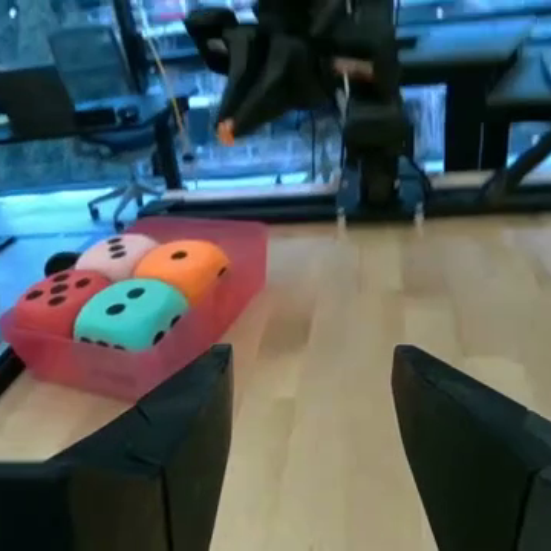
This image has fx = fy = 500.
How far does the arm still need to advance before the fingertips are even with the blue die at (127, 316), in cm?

The blue die at (127, 316) is 27.9 centimeters ahead.

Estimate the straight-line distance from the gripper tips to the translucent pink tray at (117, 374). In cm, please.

34.2 centimeters from the fingertips.

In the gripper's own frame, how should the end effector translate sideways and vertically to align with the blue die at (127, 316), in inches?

It's 4.9 inches left and 4.5 inches down in the gripper's frame.

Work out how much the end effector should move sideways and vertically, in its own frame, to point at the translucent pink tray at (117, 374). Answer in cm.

Go 13.5 centimeters left and 16.2 centimeters down.

